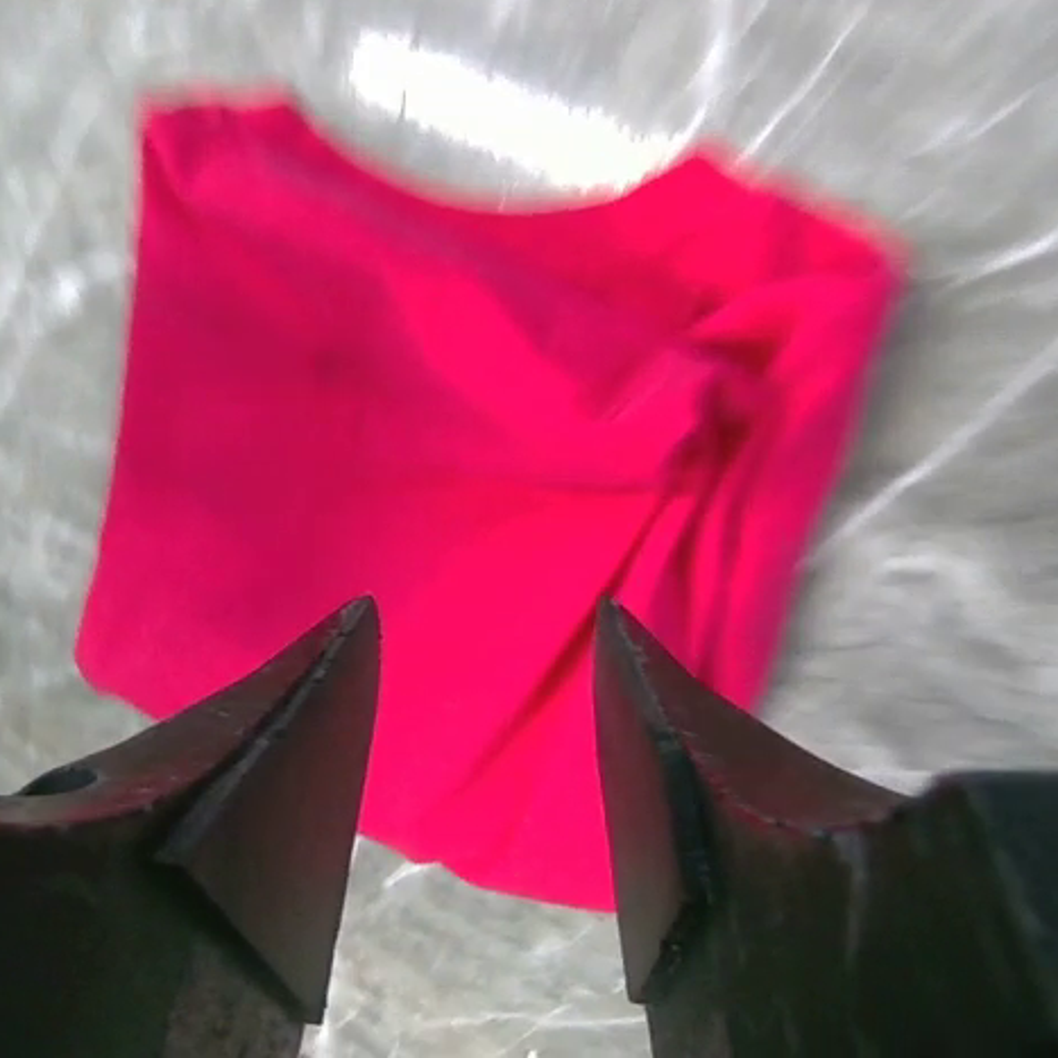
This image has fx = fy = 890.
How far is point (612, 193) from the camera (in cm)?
26.6
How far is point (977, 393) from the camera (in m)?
0.242
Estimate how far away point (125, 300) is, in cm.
33.6
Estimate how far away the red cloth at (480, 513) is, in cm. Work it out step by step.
Physical size ≈ 21.1 cm
Opposite edges: (435, 859), (519, 215)
Apparent size = √((519 − 435)² + (859 − 215)²) = 649 px
Distance = focal length × physical size ÷ apparent size = 890 × 21.1 ÷ 649 = 28.9 cm
